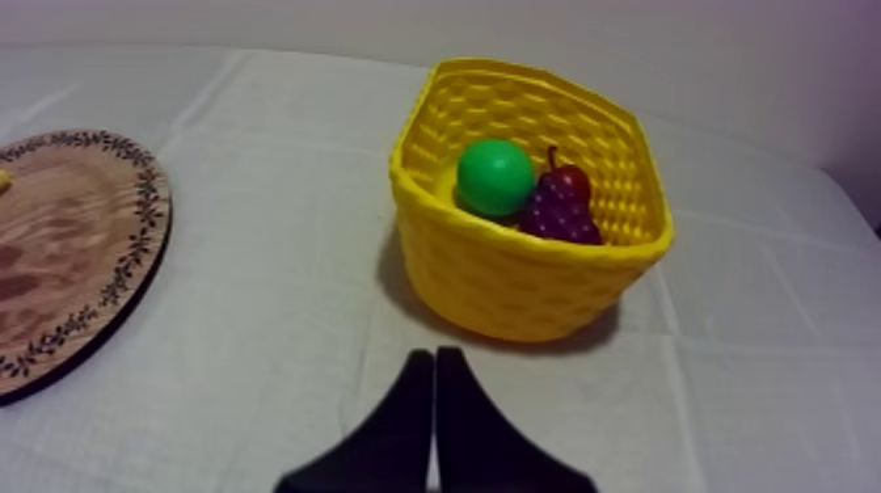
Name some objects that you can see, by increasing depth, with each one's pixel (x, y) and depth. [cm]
- yellow basket: [494, 281], 29.0 cm
- round wooden board: [85, 215], 34.2 cm
- green ball: [496, 178], 39.6 cm
- red cherry: [570, 177], 42.3 cm

